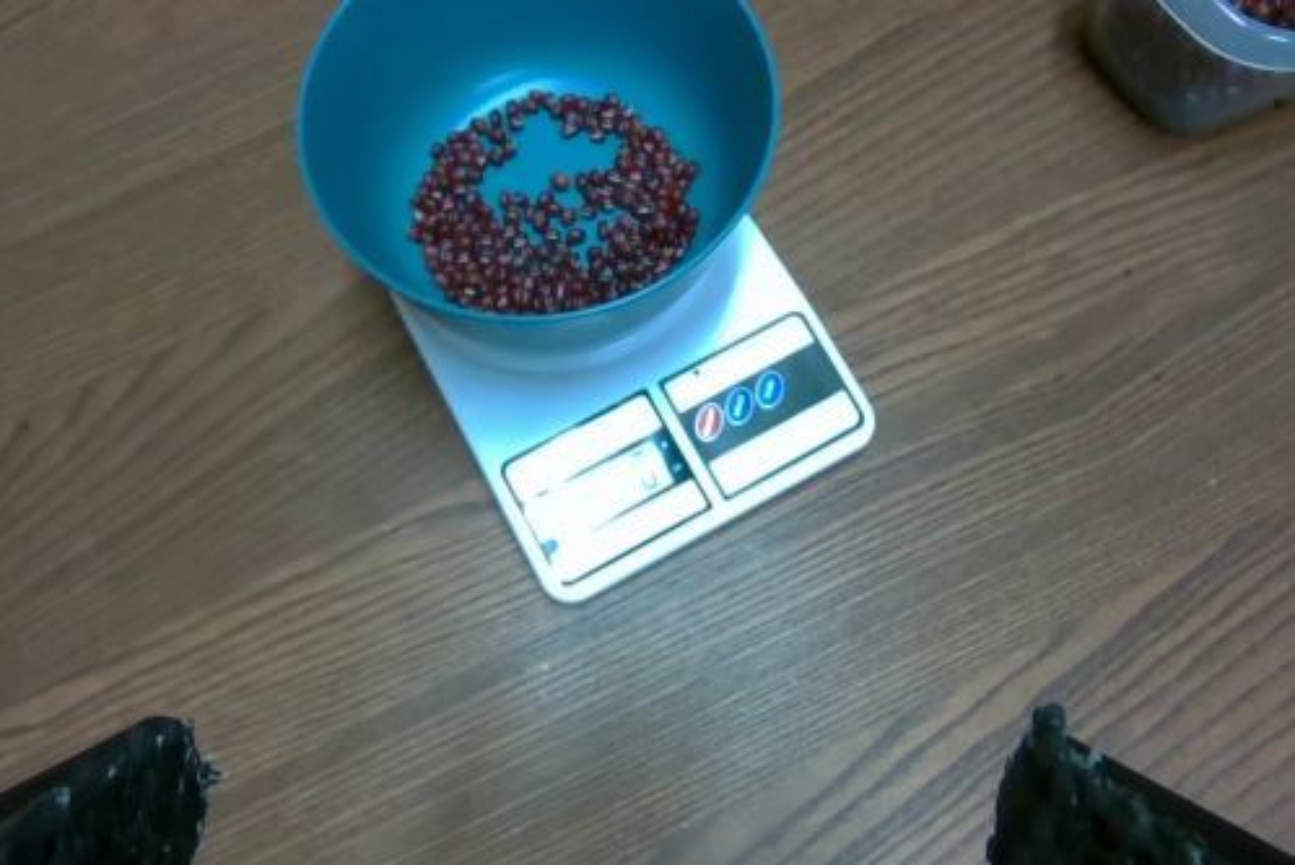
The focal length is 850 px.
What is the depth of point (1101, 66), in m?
0.410
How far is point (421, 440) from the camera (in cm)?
36.8
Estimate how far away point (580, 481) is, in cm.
34.0
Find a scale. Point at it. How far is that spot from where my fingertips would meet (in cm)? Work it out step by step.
Where the fingertips would meet: pixel (605, 767), depth: about 9.5 cm
Scale: pixel (642, 432), depth: about 34.4 cm
Ahead = object depth - fingertip depth = 34.4 - 9.5 = 24.9 cm
Right of the fingertips: about 1.2 cm
Down from the fingertips: about -4.9 cm
Total distance = sqrt(ahead^2 + right^2 + down^2) = sqrt(24.9^2 + 1.2^2 + (-4.9)^2) = 25.4 cm
